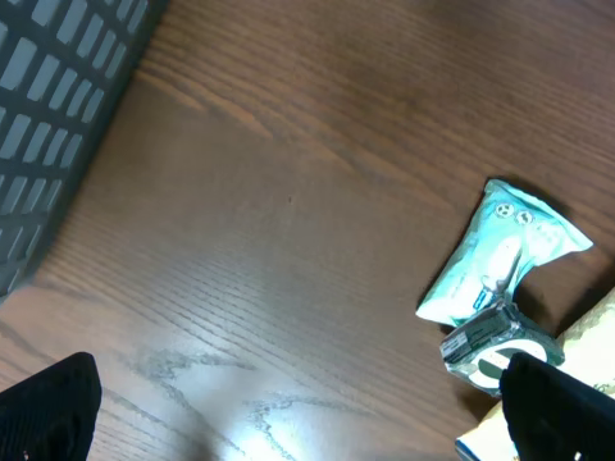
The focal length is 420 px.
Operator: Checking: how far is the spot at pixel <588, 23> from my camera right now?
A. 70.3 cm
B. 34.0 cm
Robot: B
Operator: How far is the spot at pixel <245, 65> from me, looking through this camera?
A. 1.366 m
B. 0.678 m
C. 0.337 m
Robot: C
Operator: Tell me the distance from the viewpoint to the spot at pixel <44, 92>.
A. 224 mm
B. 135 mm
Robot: A
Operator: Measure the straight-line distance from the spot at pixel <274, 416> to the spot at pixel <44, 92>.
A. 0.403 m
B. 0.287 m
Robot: B
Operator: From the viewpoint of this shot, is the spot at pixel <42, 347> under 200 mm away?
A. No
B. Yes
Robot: A
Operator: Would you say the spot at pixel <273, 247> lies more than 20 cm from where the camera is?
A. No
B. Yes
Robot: B
